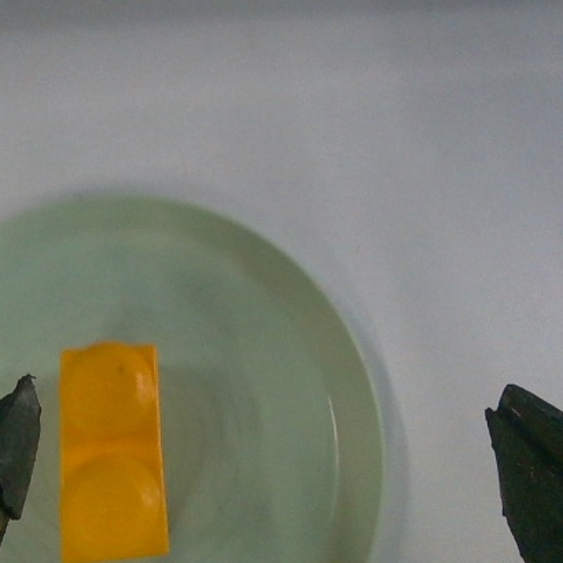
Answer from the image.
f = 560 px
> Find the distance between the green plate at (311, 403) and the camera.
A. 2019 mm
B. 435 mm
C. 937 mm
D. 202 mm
D. 202 mm
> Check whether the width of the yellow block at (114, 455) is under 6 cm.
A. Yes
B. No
A. Yes
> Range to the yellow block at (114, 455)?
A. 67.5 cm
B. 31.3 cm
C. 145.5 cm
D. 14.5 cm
D. 14.5 cm
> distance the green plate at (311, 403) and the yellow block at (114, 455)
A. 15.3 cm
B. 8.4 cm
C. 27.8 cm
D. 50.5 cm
B. 8.4 cm
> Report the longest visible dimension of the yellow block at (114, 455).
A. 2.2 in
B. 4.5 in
A. 2.2 in
